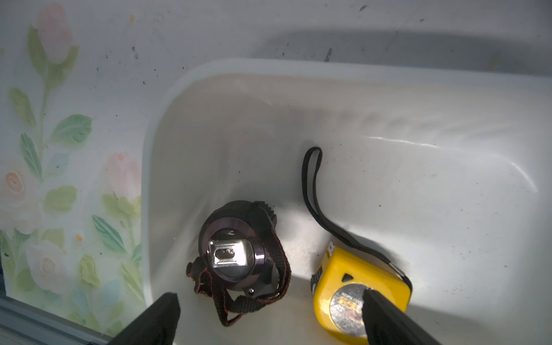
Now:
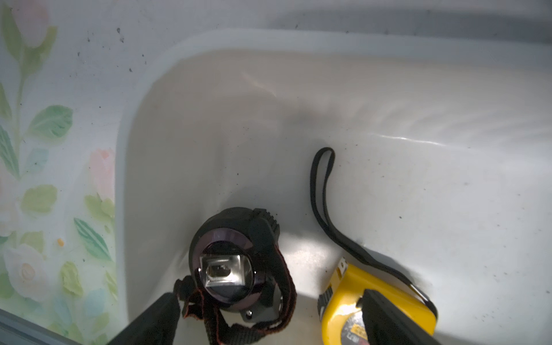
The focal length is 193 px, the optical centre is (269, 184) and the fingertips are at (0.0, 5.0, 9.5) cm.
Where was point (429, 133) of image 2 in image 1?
[402, 133]
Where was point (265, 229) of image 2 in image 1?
[264, 218]
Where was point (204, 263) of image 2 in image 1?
[212, 247]
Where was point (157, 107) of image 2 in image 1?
[176, 118]
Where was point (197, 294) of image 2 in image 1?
[206, 274]
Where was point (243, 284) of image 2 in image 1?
[245, 265]
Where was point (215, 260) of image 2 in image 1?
[221, 244]
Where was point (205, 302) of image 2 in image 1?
[213, 281]
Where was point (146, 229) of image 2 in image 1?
[165, 217]
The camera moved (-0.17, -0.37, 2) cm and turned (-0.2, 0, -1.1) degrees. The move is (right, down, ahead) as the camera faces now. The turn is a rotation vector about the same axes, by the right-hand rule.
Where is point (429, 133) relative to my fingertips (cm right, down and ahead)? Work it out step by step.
Same point in image 1: (402, 133)
Lens distortion: small
Without the rotation = (402, 133) rotated by (0.2, 0, 1.1) degrees = (403, 135)
Disparity in x = 403 - 429 = -26 px
Pixels from centre = 403 - 269 = 134 px
Depth = (focal length * move right - pixels from centre * move ahead) / disparity = (193 * (-0.17) - 134 * 2) / (-26) = (-32.81 - 268) / (-26) = -300.81 / (-26) = 11.6 cm
Right of the camera: about 9.6 cm
Down from the camera: about -2.9 cm
Offset = (right, down, depth) - fingertips = (9.6, -2.9, 11.6) - (0.0, 5.0, 9.5) = (9.6, -7.9, 2.1) cm
Would the fingertips close on that exact spot? no
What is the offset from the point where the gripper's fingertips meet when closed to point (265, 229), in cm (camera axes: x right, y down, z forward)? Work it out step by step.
Same point in image 1: (264, 218)
Lens distortion: small
Without the rotation = (264, 218) rotated by (0.2, 0, 1.1) degrees = (263, 217)
Disparity in y = 217 - 229 = -12 px
Pixels from centre = 217 - 184 = 33 px
Depth = (focal length * move down - pixels from centre * move ahead) / disparity = (193 * (-0.37) - 33 * 2) / (-12) = (-71.41 - 66) / (-12) = -137.41 / (-12) = 11.5 cm
Right of the camera: about -0.2 cm
Down from the camera: about 2.5 cm
Offset = (right, down, depth) - fingertips = (-0.2, 2.5, 11.5) - (0.0, 5.0, 9.5) = (-0.2, -2.5, 2.0) cm
Would the fingertips close on that exact spot? no
